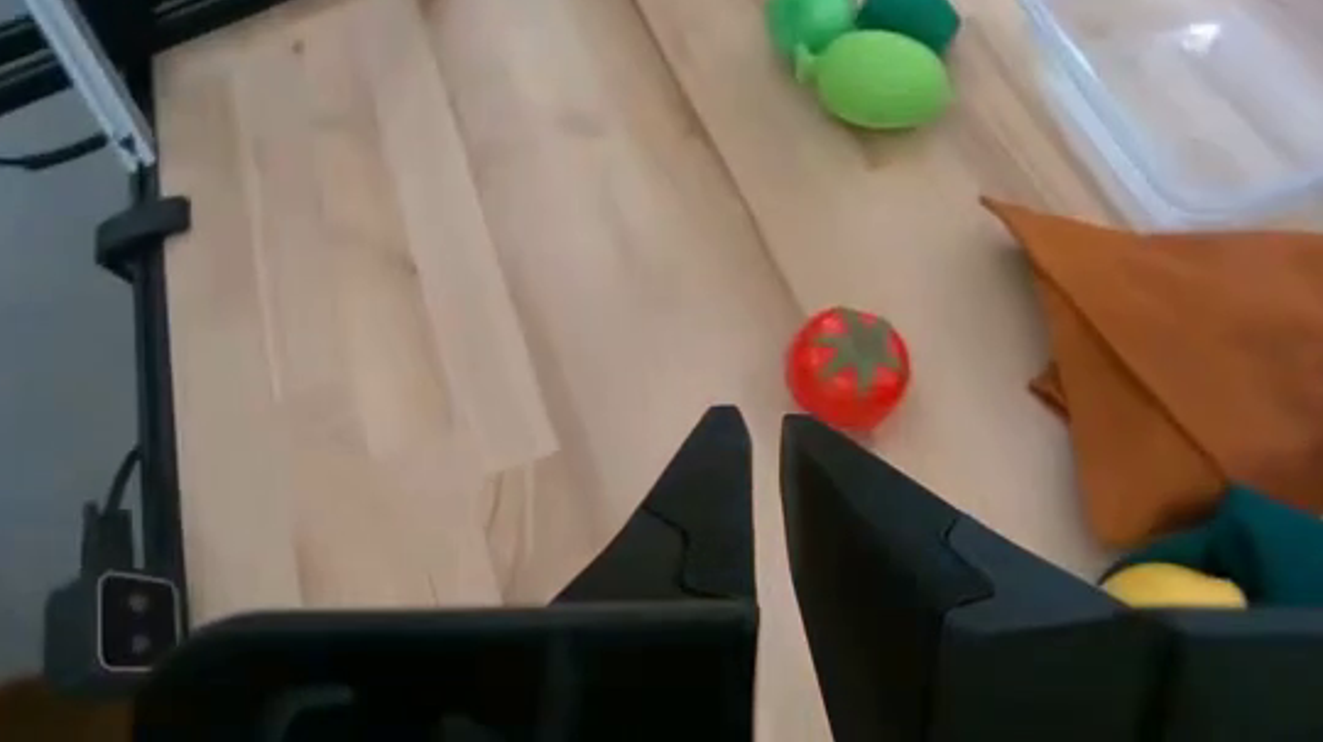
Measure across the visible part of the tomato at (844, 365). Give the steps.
Actual span ~ 5.1 cm
Opposite edges: (797, 333), (897, 400)
Span in the image = sqrt((897 - 797)**2 + (400 - 333)**2) = 120 px
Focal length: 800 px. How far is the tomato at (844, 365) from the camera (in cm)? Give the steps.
Distance from the camera = focal length * actual span / span in the image = 800 * 5.1 / 120 = 34.0 cm
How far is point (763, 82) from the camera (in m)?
0.48
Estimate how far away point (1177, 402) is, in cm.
31.7
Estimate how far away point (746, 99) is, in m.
0.47
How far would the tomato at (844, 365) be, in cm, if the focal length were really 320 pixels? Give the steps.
Distance from the camera = focal length * actual span / span in the image = 320 * 5.1 / 120 = 13.6 cm
